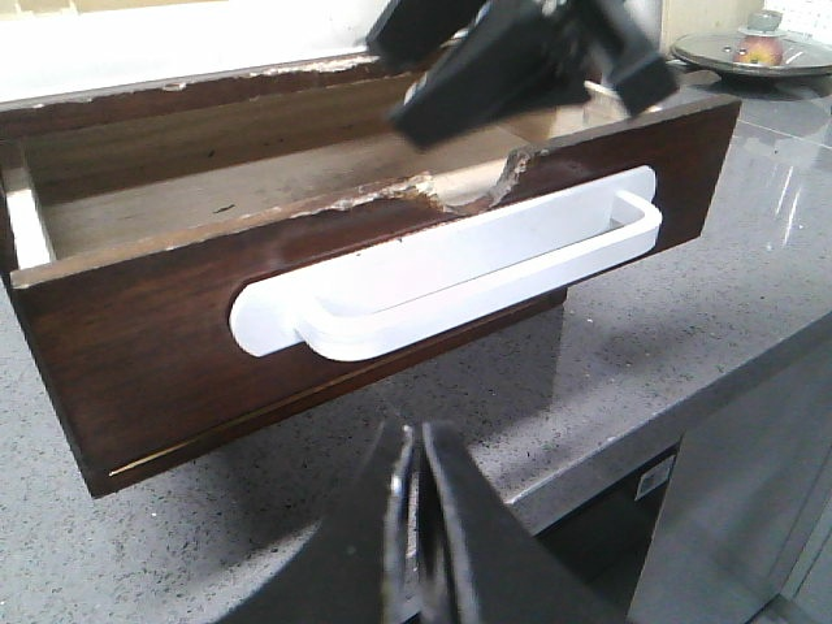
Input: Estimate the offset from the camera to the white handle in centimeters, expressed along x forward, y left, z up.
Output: (23.4, 3.0, -0.7)
